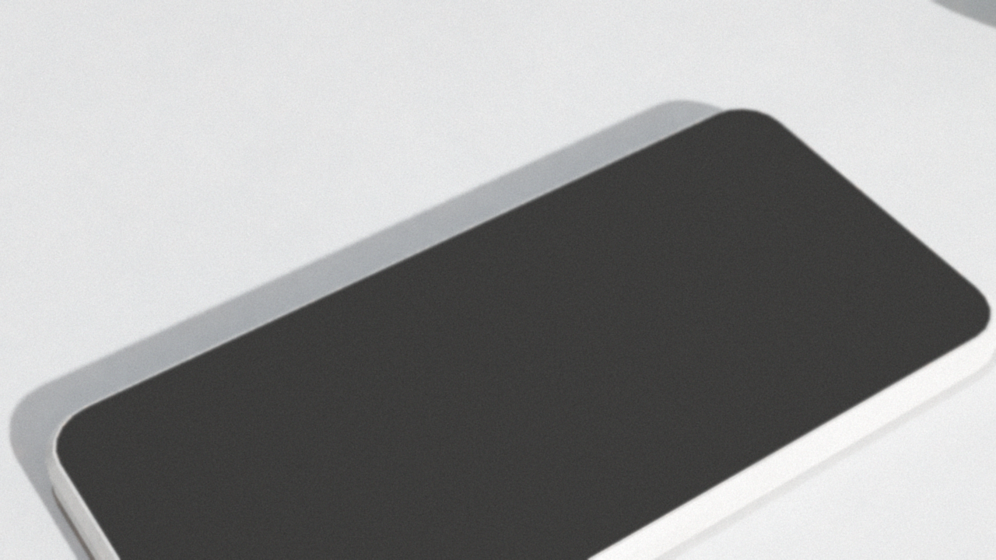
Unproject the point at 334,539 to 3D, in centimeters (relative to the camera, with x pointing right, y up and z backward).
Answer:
(-2.5, -3.9, -26.3)

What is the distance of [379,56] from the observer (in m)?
0.356

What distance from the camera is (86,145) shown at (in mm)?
337

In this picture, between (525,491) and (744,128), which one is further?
(744,128)

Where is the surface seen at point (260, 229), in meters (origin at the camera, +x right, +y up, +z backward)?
(-0.044, 0.009, -0.321)

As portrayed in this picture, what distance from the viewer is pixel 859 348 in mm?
290

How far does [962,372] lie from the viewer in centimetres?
29.3

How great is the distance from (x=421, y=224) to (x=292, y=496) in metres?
0.071

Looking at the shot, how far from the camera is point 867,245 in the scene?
307 mm

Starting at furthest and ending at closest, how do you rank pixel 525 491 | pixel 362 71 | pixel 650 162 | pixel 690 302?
pixel 362 71, pixel 650 162, pixel 690 302, pixel 525 491

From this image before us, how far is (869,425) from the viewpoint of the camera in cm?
28.5

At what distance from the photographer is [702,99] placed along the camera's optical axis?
347 mm

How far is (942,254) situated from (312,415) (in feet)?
0.393

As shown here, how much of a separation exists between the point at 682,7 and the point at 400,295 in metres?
0.107

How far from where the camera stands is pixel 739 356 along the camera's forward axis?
0.948 feet

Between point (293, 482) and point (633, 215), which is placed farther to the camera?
point (633, 215)

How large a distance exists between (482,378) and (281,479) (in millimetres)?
38
